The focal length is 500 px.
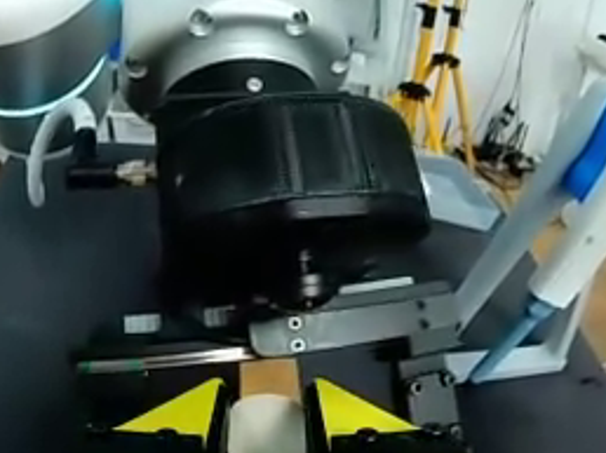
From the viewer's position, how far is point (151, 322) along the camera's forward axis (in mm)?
162

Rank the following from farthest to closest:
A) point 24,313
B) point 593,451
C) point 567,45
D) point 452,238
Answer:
point 567,45 > point 452,238 > point 24,313 > point 593,451

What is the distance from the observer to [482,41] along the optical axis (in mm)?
2292

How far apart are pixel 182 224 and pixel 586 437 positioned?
0.417 meters

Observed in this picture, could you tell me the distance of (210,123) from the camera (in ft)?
0.342

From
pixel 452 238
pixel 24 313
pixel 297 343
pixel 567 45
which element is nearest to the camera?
pixel 297 343

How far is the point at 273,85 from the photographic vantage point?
168 mm

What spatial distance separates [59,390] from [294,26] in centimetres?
32.9

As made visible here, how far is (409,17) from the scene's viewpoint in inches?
66.09

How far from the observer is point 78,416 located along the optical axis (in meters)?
0.329

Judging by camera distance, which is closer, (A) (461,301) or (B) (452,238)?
(A) (461,301)

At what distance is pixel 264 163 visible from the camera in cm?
9.9

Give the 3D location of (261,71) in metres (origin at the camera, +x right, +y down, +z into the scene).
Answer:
(-0.014, -0.054, 0.166)

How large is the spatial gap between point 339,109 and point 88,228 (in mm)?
478

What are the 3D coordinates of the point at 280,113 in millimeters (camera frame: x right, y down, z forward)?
(-5, -24, 102)

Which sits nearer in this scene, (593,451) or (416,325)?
(416,325)

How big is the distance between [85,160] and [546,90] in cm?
285.2

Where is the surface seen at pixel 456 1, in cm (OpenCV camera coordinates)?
(63.3, -89.8, 178.5)

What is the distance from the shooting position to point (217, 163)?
0.102 metres

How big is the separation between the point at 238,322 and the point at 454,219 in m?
0.460

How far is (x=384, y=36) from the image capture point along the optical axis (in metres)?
2.041

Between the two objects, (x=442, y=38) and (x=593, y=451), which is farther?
(x=442, y=38)

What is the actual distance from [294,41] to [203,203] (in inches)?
3.74
